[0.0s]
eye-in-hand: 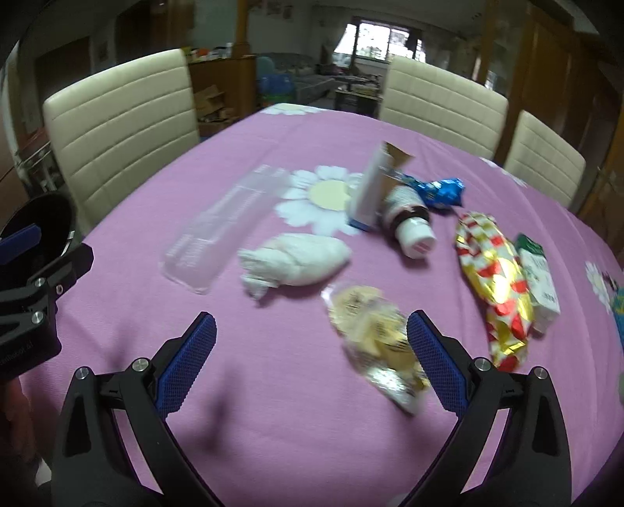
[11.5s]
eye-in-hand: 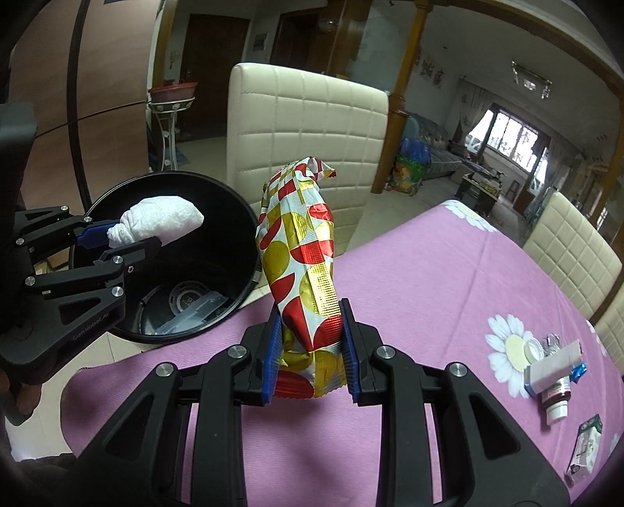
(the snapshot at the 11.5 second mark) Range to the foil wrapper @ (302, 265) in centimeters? ~11.1 cm
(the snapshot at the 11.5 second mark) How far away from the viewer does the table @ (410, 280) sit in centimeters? ~26.8 cm
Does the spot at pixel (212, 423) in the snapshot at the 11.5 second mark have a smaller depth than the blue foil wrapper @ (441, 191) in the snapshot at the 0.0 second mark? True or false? true
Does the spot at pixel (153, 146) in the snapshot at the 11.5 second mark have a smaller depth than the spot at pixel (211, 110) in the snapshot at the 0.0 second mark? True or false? true
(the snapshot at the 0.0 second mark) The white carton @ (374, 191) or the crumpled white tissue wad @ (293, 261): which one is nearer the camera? the crumpled white tissue wad
